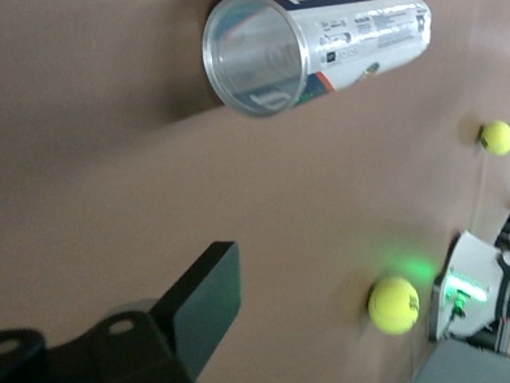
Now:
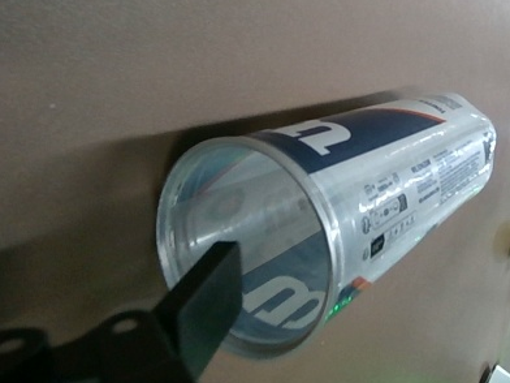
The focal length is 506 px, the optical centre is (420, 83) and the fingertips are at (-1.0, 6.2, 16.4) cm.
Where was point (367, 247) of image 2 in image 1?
[324, 55]
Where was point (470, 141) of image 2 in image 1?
[404, 13]
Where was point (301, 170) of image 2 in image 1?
[283, 8]
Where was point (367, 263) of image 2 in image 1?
[324, 65]
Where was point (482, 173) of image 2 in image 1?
[415, 37]
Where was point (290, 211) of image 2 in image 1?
[283, 58]
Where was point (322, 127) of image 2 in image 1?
out of view
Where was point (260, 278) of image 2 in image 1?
[264, 90]
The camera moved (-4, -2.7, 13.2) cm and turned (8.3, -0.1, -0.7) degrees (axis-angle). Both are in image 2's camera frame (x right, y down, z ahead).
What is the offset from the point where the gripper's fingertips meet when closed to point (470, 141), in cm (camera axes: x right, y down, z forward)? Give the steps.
In image 1: (404, 13)
Lens distortion: small
Corrected for the turn = (404, 13) rotated by (-8.3, 0.1, 0.7) degrees = (405, 87)
Shift in x = 405 - 470 = -65 px
Pixels from centre = 405 - 420 = -15 px
Depth = (focal length × move right - pixels from centre × move ahead) / shift = (506 × (-4) - (-15) × 13.2) / (-65) = (-2024 - (-198)) / (-65) = -1826 / (-65) = 28.1 cm
Right of the camera = (x - centre x) × depth / focal length = (470 - 420) × 28.1 / 506 = 2.8 cm
Down from the camera = (y - centre y) × depth / focal length = (141 - 83) × 28.1 / 506 = 3.2 cm
Offset = (right, down, depth) - fingertips = (2.8, 3.2, 28.1) - (-1.0, 6.2, 16.4) = (3.8, -3.0, 11.7) cm
Between the fingers? no
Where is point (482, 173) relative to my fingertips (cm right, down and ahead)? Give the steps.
In image 1: (415, 37)
Lens distortion: small
Corrected for the turn = (415, 37) rotated by (-8.3, 0.1, 0.7) degrees = (416, 110)
Shift in x = 416 - 482 = -66 px
Pixels from centre = 416 - 420 = -4 px
Depth = (focal length × move right - pixels from centre × move ahead) / shift = (506 × (-4) - (-4) × 13.2) / (-66) = (-2024 - (-52.8)) / (-66) = -1971.2 / (-66) = 29.9 cm
Right of the camera = (x - centre x) × depth / focal length = (482 - 420) × 29.9 / 506 = 3.7 cm
Down from the camera = (y - centre y) × depth / focal length = (173 - 83) × 29.9 / 506 = 5.3 cm
Offset = (right, down, depth) - fingertips = (3.7, 5.3, 29.9) - (-1.0, 6.2, 16.4) = (4.7, -0.9, 13.5) cm
Between the fingers? no
